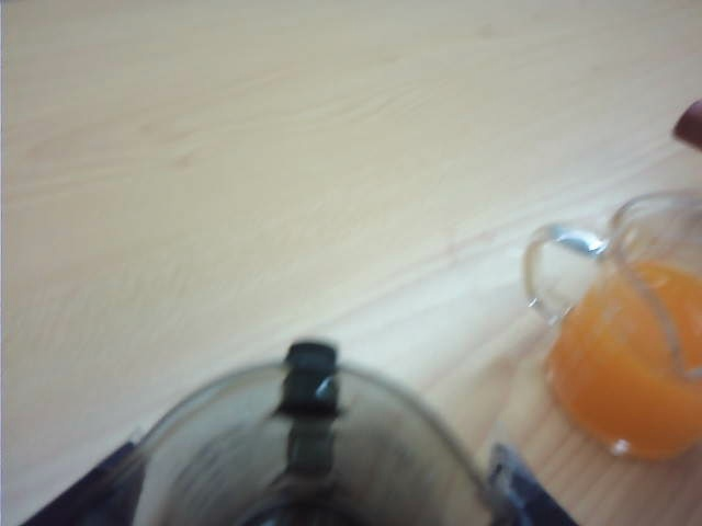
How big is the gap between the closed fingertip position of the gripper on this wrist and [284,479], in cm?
4.8

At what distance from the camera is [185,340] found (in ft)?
0.544

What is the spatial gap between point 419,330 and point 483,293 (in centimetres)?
3.3

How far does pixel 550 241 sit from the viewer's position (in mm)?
218

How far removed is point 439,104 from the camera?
29.2 cm

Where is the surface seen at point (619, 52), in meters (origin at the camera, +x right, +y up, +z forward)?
(0.193, 0.158, 0.372)

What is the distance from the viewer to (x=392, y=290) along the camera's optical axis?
0.190 meters

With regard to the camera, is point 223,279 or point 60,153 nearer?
point 223,279

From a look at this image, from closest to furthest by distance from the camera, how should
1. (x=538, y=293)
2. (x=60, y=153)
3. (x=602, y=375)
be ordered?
(x=602, y=375)
(x=538, y=293)
(x=60, y=153)

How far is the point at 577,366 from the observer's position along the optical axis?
0.488ft

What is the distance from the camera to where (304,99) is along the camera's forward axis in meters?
0.282

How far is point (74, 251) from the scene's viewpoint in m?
0.188

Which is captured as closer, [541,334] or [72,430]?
[72,430]

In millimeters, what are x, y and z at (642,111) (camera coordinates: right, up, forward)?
(175, 95, 310)

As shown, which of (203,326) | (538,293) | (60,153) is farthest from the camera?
(60,153)

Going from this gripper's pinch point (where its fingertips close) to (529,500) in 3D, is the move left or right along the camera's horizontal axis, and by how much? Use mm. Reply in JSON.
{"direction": "right", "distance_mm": 37}

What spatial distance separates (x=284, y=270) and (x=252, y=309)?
0.022 metres

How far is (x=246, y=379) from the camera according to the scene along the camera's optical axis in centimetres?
15.6

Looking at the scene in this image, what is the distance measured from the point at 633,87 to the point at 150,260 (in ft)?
1.046

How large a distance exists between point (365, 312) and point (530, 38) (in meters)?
0.296

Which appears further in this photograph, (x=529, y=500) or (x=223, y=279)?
(x=223, y=279)

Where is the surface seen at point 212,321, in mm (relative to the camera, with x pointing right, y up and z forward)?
(-51, -20, 172)

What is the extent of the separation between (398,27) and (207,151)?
20.0 cm

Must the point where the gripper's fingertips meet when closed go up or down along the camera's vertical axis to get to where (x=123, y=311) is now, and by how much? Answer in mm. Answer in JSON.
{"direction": "up", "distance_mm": 22}

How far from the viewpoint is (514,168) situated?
254 millimetres

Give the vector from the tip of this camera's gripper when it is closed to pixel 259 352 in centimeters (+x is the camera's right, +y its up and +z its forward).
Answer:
(-2.4, 0.9, 7.1)

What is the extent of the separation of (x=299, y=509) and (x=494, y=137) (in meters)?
0.213
